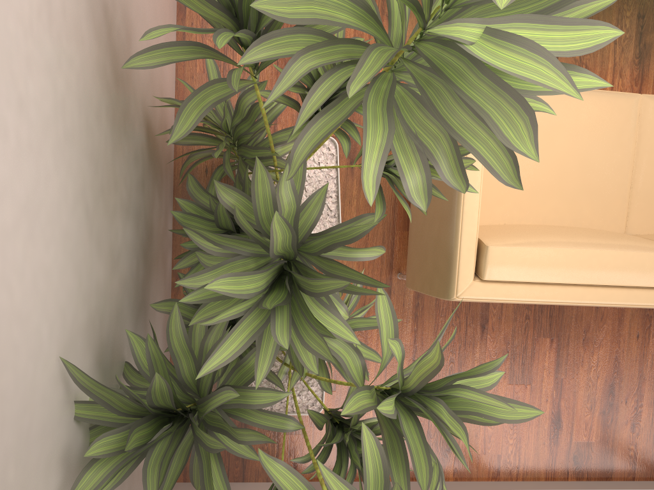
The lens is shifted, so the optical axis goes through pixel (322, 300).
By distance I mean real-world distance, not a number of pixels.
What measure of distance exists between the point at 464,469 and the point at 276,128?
1.92 meters

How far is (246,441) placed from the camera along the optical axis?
1.38 metres

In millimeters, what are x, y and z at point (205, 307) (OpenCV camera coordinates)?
(-285, 20, 1376)

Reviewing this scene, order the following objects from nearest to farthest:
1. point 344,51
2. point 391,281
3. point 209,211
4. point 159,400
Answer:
point 344,51
point 159,400
point 209,211
point 391,281

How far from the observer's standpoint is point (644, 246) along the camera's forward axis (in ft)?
6.51

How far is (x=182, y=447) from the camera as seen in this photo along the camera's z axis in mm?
1557

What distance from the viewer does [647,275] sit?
198 cm

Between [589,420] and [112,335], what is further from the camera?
[589,420]

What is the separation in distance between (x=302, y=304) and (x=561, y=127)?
1.57 m

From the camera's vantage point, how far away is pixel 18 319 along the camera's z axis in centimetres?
95

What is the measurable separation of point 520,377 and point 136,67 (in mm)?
2294

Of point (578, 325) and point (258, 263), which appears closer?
point (258, 263)

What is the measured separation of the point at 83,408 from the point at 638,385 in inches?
108

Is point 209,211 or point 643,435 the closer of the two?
point 209,211

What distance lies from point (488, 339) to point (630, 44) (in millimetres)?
1581

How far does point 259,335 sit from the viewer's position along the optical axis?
128cm

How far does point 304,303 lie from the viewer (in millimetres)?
1311

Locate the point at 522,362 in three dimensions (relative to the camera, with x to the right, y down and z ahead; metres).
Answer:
(1.00, 0.31, 2.84)

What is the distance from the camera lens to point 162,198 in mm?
2300

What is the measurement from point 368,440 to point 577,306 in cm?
205

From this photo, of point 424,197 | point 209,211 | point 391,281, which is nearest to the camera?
point 424,197

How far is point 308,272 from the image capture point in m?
1.45

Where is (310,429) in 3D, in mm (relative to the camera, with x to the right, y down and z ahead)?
(-60, 633, 2758)
